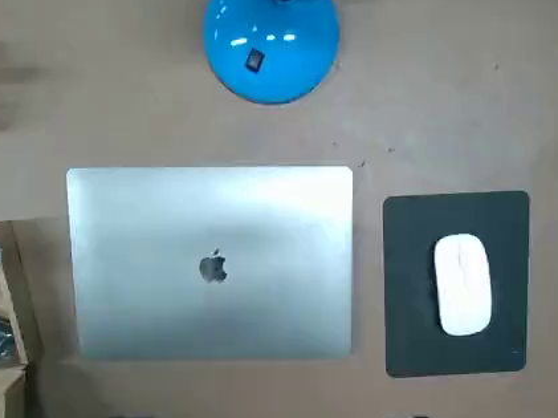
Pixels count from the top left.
Where along the depth axis is the white mouse at (461, 285), counting from the camera (metres)? Reply in plain English.
0.551 metres from the camera.

Next: overall length of the white mouse at (461, 285). Report lengths in metres. Reply in plain English.
About 0.112 metres, I think.

How wide should I open the fingers to get around the white mouse at (461, 285) (metres)? Reply in plain English.
Around 0.058 metres, I'd say.

What is the direct line distance between the white mouse at (461, 285) and the silver laptop at (212, 263) (metres)? Reply in plain English.
About 0.271 metres, straight-line.

camera to the silver laptop at (212, 263) distance pls
Report lengths in metres. Reply in plain English.
0.560 metres from the camera.

